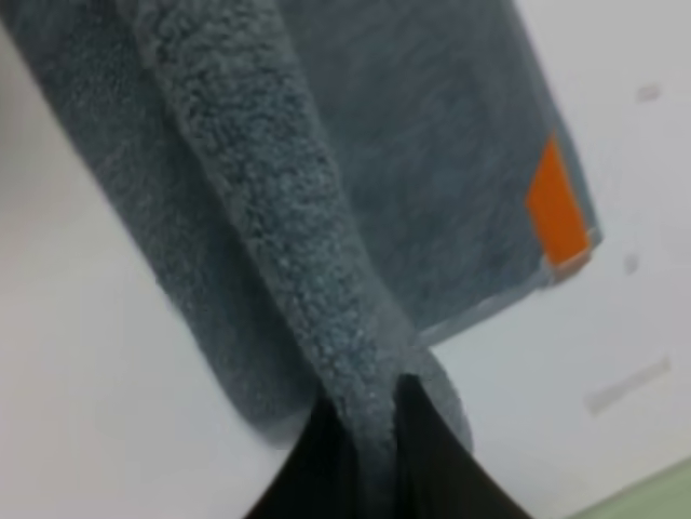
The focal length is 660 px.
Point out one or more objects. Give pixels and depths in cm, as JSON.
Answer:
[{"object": "orange label", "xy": [559, 215], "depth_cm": 26.2}]

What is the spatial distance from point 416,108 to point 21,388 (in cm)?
18.2

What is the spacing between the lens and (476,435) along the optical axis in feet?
0.92

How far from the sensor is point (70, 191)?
0.24 meters

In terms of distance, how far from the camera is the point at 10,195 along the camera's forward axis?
23.8cm

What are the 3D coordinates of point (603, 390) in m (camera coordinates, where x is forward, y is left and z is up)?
(0.282, -0.108, -0.055)

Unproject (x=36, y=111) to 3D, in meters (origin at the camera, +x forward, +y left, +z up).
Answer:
(0.232, 0.109, 0.052)

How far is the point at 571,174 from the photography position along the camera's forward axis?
0.26 meters

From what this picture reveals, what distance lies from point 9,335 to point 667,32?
274 mm

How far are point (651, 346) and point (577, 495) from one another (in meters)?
0.07

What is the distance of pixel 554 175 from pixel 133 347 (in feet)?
0.58

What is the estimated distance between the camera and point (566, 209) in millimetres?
262

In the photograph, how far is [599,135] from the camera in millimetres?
260

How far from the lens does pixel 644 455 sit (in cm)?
28.9

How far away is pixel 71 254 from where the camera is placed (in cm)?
24.4
